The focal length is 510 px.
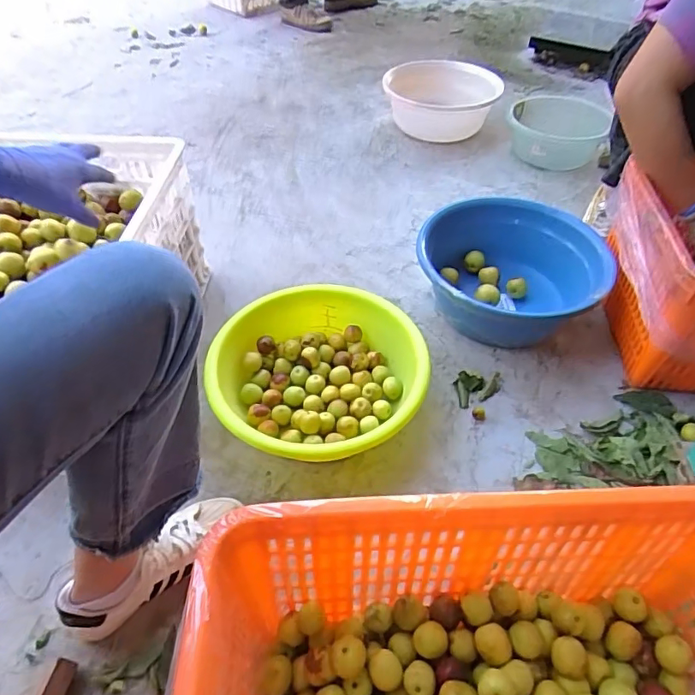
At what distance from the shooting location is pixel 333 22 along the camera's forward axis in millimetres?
2270

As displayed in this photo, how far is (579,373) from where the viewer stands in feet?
3.02

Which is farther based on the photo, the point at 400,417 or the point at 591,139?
the point at 591,139

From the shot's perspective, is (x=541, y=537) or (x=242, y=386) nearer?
(x=541, y=537)

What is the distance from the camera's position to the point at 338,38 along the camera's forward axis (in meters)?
2.11

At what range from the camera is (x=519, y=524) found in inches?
18.92

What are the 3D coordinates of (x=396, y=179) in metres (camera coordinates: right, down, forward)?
(0.134, -0.458, 1.386)

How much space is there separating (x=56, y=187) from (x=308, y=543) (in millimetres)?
420

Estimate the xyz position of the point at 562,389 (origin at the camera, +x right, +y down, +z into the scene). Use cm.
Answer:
(37.7, 7.4, 89.1)

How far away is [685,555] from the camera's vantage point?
0.54 metres

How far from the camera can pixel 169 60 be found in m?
1.86

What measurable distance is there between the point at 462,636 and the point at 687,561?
9.91 inches

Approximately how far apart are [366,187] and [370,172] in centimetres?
7.6

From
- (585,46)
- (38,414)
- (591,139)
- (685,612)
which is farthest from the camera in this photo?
(585,46)

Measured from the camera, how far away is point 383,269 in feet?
3.61

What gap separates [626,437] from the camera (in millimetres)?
810

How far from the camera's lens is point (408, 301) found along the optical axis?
1038mm

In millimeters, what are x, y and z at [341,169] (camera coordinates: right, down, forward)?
(-16, -498, 1426)

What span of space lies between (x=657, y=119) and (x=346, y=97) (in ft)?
3.86

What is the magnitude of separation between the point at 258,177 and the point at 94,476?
1032 mm

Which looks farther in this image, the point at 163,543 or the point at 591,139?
the point at 591,139

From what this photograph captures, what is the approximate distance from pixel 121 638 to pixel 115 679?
42 millimetres

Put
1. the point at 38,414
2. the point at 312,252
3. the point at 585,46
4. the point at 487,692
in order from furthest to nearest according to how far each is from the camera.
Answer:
the point at 585,46, the point at 312,252, the point at 487,692, the point at 38,414
